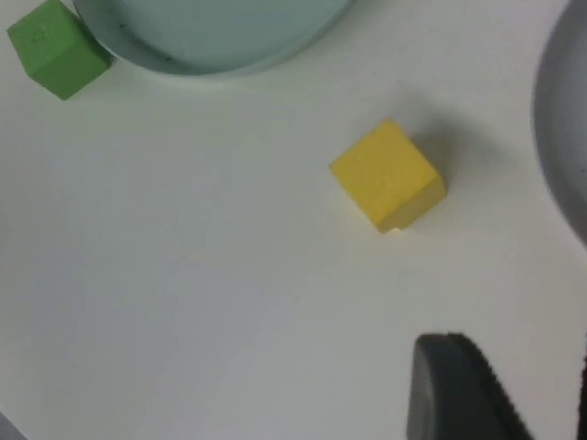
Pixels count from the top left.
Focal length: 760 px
How far apart are the point at (52, 154) and the point at (276, 205) in real space, point to point?
(A) 286 millimetres
(B) 66 millimetres
(C) 138 millimetres
C

How far would I have to move to get from the point at (543, 15) to the point at (311, 410) in a straight line?
(A) 459 millimetres
(B) 210 millimetres
B

Give the depth of the point at (276, 205) relative to the camera.
(A) 176 millimetres
(B) 82 millimetres
(C) 377 millimetres
(D) 38 millimetres
C

Along the viewing direction, how far away is the point at (52, 154)?
(A) 733 millimetres
(B) 419 millimetres
B

Tell me the distance between the camera and the point at (311, 410).
(A) 2093 millimetres
(B) 1153 millimetres
(C) 350 millimetres
(D) 635 millimetres
C

For this image, determine the depth of the point at (160, 133).
(A) 206 millimetres
(B) 404 millimetres
B

